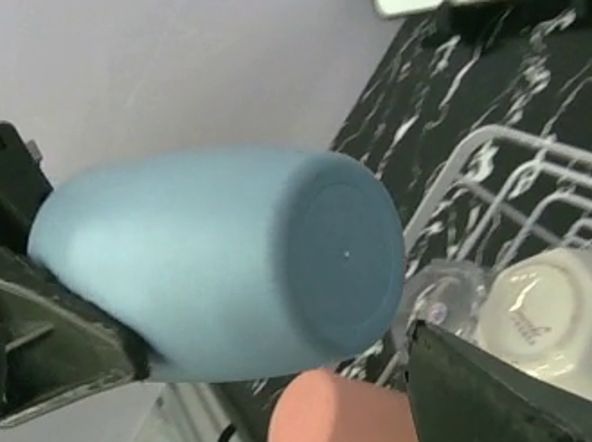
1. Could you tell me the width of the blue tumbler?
0.063 m
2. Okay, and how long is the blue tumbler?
0.100 m
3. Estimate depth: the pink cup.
0.359 m
